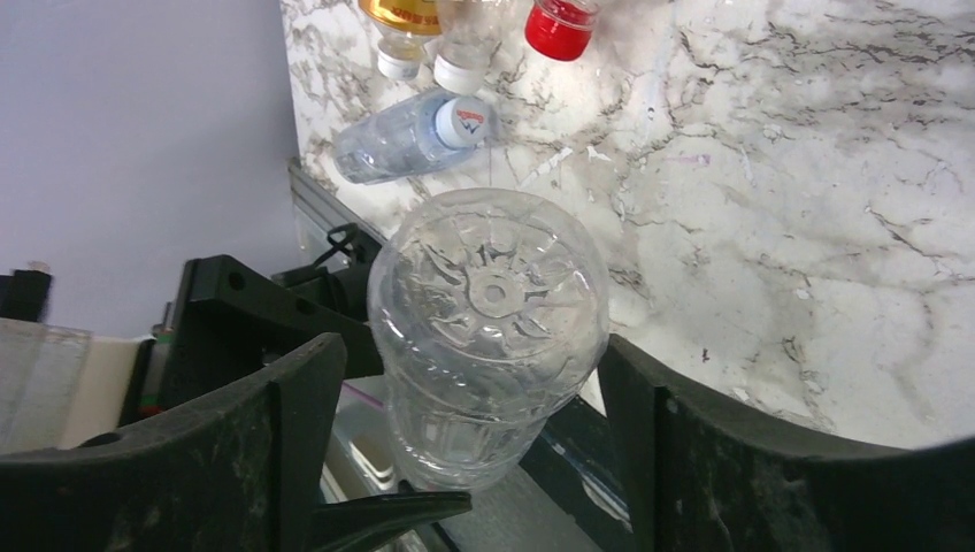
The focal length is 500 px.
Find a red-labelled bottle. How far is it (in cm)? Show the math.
Position in the image: (570, 29)
Edges: (526, 30), (592, 30)
Size in the image = 592 - 526 = 66 px
Actual size ≈ 3.2 cm
Depth = focal length × actual size / size in the image = 500 × 3.2 / 66 = 24.2 cm
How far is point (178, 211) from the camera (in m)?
0.654
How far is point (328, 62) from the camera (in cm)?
52.3
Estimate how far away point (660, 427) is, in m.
0.094
